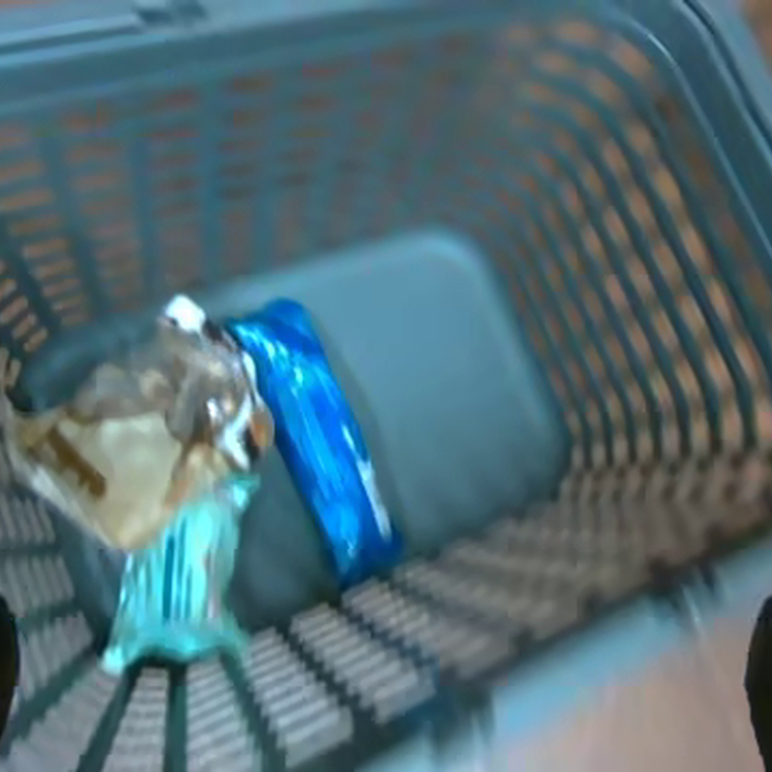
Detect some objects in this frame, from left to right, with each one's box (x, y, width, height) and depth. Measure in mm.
1. crumpled clear plastic bag: [4, 296, 270, 257]; 391 mm
2. teal plastic wrapper: [101, 474, 158, 199]; 413 mm
3. blue snack wrapper: [227, 300, 174, 285]; 464 mm

